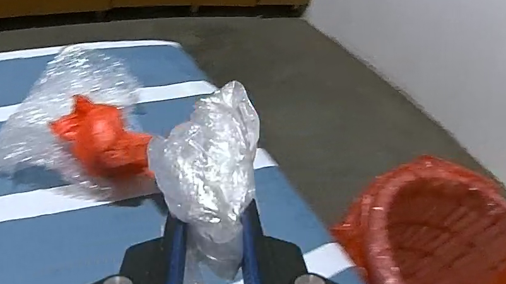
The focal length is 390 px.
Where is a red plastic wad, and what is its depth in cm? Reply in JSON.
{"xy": [102, 142], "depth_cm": 29.0}
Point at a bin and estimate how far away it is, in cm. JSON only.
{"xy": [468, 243], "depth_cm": 43.1}
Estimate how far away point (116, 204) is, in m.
0.312
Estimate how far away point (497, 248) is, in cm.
39.4
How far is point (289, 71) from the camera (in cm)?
169.9
